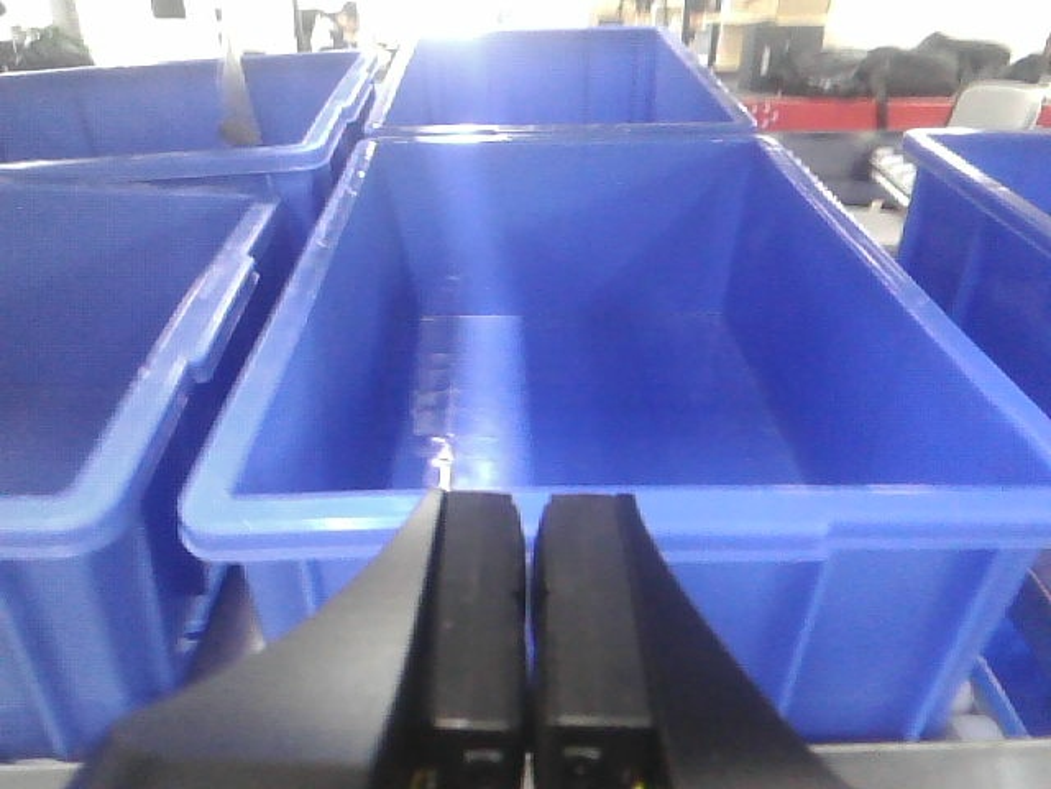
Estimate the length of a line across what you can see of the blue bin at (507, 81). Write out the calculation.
Physical size ≈ 34.4 cm
Opposite edges: (384, 83), (714, 78)
Size in the image = √((714 - 384)² + (83 - 78)²) = 330 px
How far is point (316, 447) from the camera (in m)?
0.43
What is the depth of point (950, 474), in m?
0.39
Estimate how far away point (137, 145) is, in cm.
89.1
